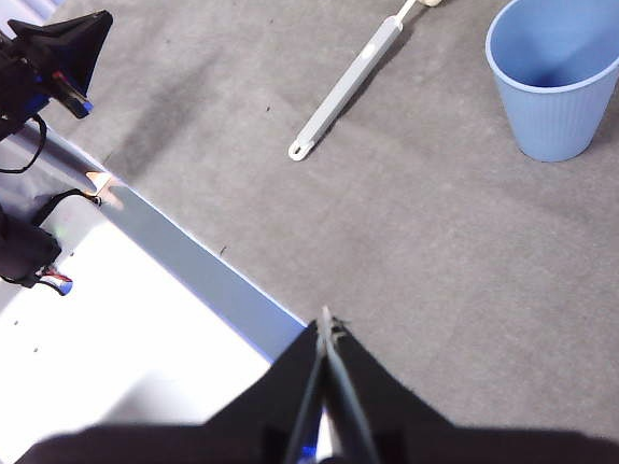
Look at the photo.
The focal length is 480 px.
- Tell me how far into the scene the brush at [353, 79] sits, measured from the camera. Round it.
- About 46 centimeters.
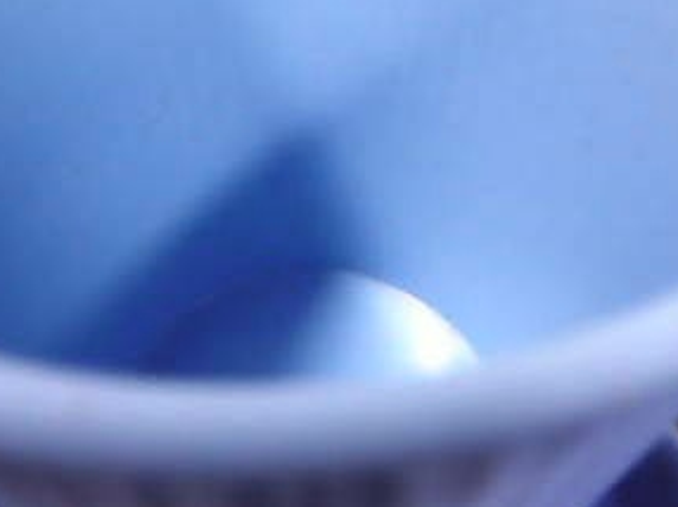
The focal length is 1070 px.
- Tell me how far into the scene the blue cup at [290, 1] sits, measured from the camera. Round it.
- About 12 centimeters.
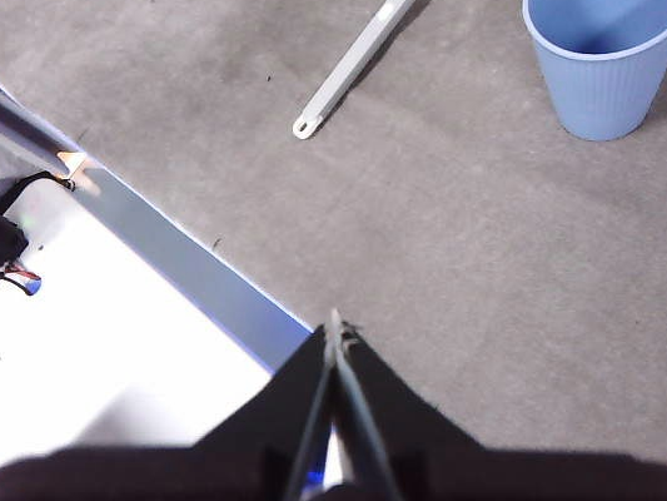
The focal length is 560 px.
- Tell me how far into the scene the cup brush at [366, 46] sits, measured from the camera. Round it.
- About 46 centimeters.
